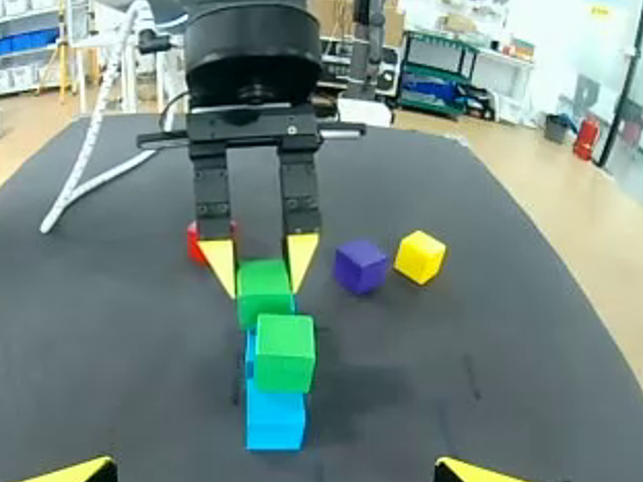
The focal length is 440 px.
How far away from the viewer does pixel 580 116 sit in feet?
14.323

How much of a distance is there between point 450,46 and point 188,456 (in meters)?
4.635

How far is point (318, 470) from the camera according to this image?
0.214 meters

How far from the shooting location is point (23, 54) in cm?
349.3

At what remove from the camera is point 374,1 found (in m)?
2.260

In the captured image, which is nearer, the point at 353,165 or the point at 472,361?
the point at 472,361

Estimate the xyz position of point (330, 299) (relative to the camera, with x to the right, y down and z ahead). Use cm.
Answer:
(0.7, 4.6, 33.8)

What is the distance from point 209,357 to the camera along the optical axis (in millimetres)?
272

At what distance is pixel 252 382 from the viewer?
223 mm

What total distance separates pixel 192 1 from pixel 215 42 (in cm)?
9.7

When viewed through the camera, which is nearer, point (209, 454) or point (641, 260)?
point (209, 454)

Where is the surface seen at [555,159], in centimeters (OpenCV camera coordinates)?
(217.4, -83.2, 361.9)

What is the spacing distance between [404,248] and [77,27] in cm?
450.6

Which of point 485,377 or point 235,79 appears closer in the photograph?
point 235,79

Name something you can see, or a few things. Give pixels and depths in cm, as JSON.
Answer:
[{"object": "purple cube", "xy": [361, 262], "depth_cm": 33.5}]

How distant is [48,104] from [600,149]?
5.557m

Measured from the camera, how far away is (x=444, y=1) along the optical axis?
4.025m

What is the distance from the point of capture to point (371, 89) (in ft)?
8.888
